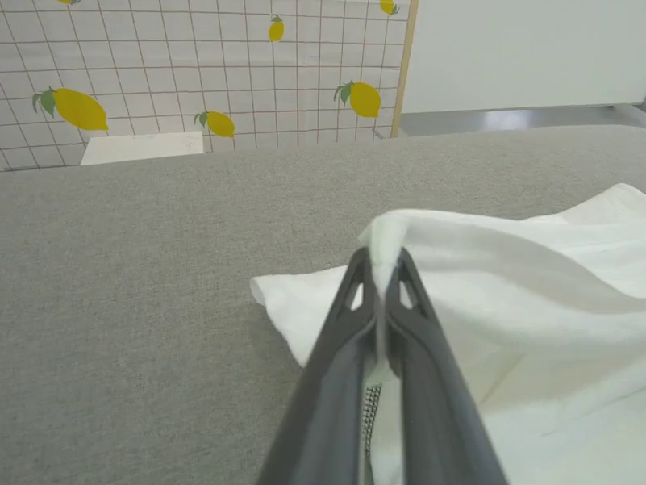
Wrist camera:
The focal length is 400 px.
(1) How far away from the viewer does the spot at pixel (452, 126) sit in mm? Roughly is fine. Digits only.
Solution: 1282
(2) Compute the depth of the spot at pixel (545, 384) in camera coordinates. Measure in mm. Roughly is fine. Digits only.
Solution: 222
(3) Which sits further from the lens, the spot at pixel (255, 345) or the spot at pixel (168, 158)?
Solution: spot at pixel (168, 158)
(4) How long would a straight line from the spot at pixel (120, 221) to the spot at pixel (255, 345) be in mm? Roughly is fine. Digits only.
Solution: 170
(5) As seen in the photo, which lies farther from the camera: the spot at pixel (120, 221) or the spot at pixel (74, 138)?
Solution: spot at pixel (74, 138)
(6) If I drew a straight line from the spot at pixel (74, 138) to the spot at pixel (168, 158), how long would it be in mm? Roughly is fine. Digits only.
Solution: 589
